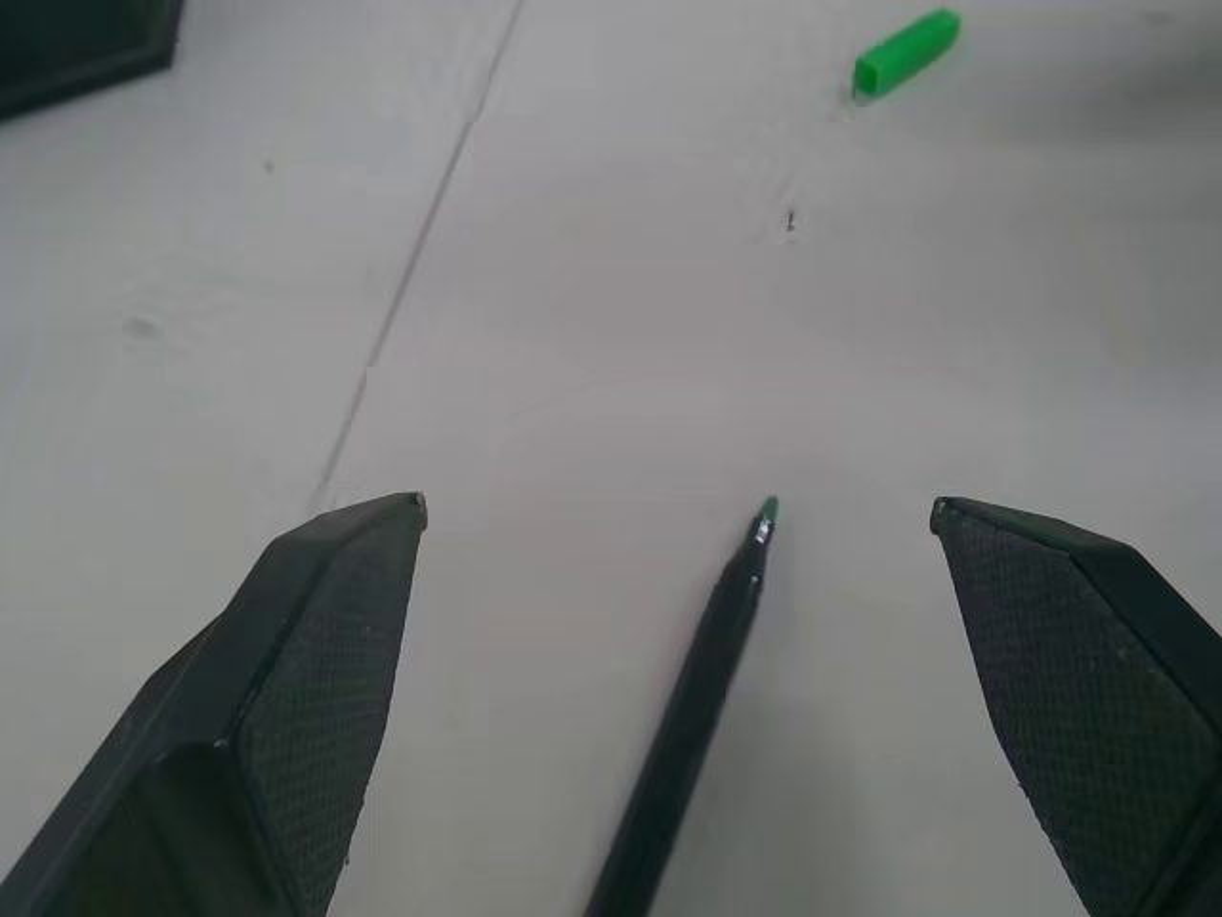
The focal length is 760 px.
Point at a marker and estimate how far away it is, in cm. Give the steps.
Pixel: (684, 734)
Endpoints: (668, 702), (718, 721)
Apparent size = √((718 − 668)² + (721 − 702)²) = 53 px
Actual size ≈ 1.1 cm
Depth = focal length × actual size ÷ apparent size = 760 × 1.1 ÷ 53 = 15.8 cm
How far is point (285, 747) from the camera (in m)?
0.063
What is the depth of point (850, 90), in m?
0.243
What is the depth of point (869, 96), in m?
0.237
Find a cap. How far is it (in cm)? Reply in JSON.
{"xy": [905, 52], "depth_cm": 22.8}
